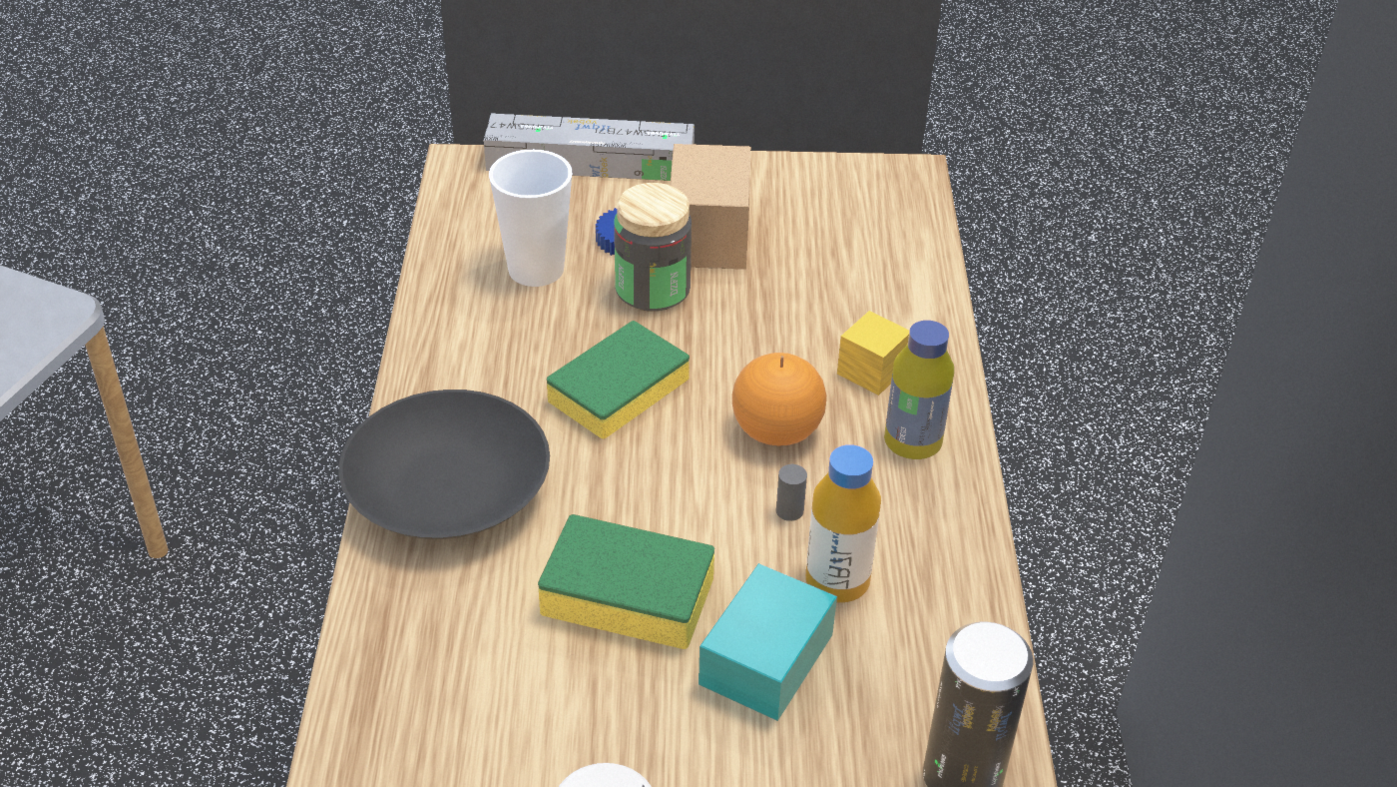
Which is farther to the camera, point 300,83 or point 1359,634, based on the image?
point 300,83

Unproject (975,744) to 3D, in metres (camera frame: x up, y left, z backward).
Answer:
(-0.217, -0.172, -1.033)

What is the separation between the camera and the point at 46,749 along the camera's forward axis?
7.160 ft

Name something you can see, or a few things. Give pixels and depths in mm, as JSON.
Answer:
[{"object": "box", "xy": [591, 144], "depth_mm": 1573}, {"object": "jar", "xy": [653, 247], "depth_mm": 1396}]

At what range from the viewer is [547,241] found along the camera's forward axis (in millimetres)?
1437

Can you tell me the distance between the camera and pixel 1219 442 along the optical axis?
72.71 inches

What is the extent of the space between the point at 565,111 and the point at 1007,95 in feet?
5.75

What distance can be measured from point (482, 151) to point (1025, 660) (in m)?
0.84

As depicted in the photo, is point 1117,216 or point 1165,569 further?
point 1117,216

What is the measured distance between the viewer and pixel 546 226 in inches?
56.05

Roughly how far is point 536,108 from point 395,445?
0.65m

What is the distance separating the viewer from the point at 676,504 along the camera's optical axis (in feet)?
4.21

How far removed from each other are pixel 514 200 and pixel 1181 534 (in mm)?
988

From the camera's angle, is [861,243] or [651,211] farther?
[861,243]

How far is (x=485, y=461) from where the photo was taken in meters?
1.31

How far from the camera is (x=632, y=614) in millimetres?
1166

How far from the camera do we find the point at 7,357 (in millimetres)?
2058

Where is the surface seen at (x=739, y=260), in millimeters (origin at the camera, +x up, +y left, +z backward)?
(119, -37, -1489)
